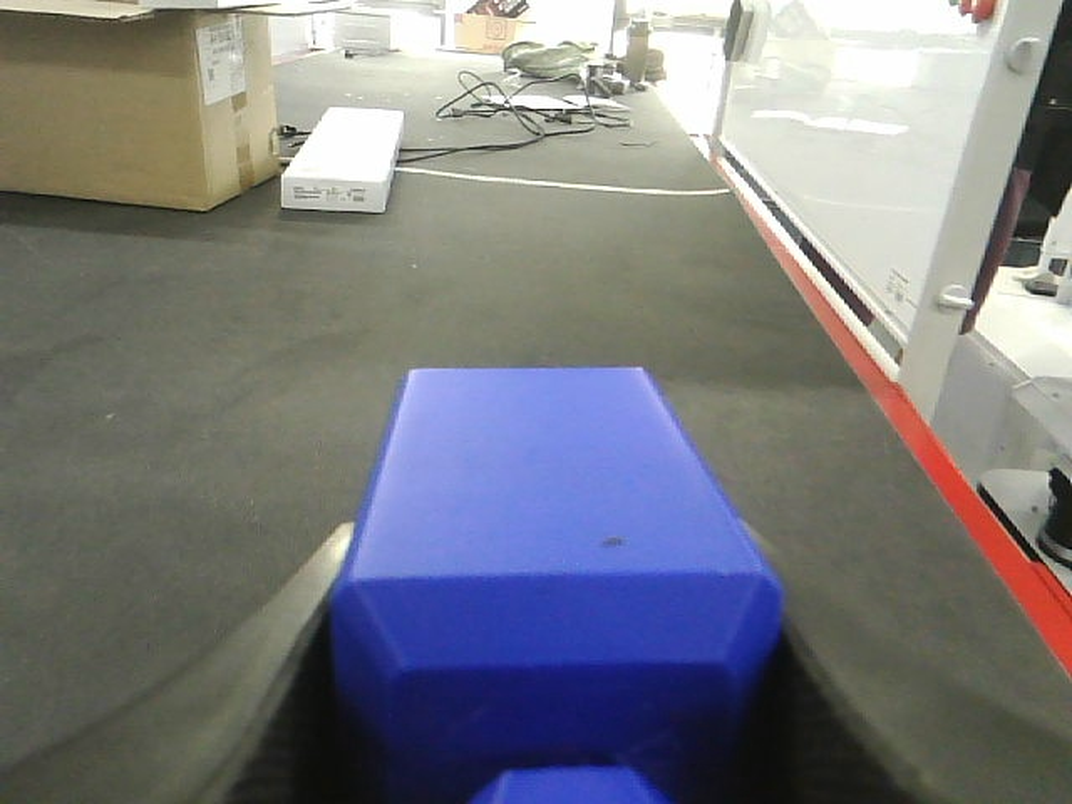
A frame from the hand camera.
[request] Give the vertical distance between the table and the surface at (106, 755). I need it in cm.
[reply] It's 25.8 centimetres up.
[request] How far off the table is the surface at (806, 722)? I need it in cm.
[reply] It's 25.5 centimetres up.
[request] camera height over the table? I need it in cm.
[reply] It's 31.9 centimetres up.
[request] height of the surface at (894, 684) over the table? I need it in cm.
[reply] It's 25.9 centimetres up.
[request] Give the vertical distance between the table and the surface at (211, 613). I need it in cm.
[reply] Its height is 0.0 centimetres.
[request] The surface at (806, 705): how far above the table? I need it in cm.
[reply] It's 25.6 centimetres up.
